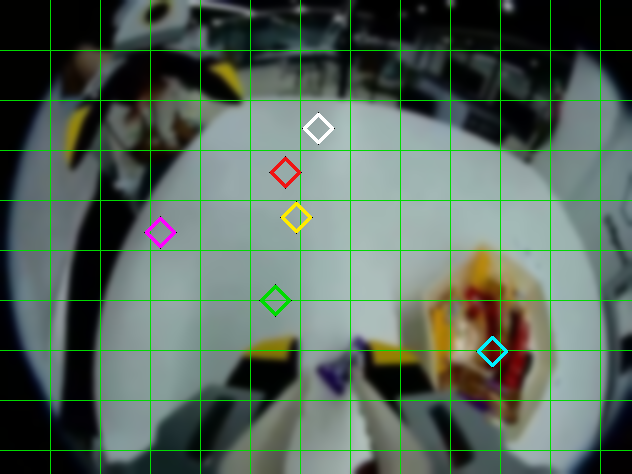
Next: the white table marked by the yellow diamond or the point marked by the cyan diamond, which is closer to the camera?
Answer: point marked by the cyan diamond
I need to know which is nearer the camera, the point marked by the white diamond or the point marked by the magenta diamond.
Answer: point marked by the magenta diamond
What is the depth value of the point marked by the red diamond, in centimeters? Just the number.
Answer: 25.2
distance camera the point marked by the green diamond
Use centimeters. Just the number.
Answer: 16.1
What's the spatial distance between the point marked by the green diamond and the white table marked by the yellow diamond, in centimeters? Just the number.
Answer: 9.0
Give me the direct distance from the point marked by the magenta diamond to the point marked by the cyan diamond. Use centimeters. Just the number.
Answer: 35.6
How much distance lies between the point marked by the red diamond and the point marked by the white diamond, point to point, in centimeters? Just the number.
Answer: 14.8
